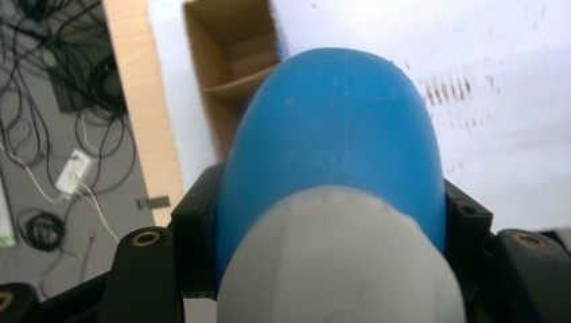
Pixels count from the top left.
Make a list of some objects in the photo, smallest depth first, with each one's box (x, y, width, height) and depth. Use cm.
cardboard box: [183, 0, 97, 160], 46.6 cm
black cable: [88, 55, 39, 63], 122.0 cm
black cable: [53, 5, 56, 35], 123.1 cm
white power strip: [55, 148, 37, 48], 130.3 cm
black cable: [18, 69, 32, 97], 131.2 cm
black cable: [0, 82, 42, 85], 134.8 cm
black cable: [18, 211, 48, 41], 136.2 cm
white power strip: [0, 174, 16, 75], 136.4 cm

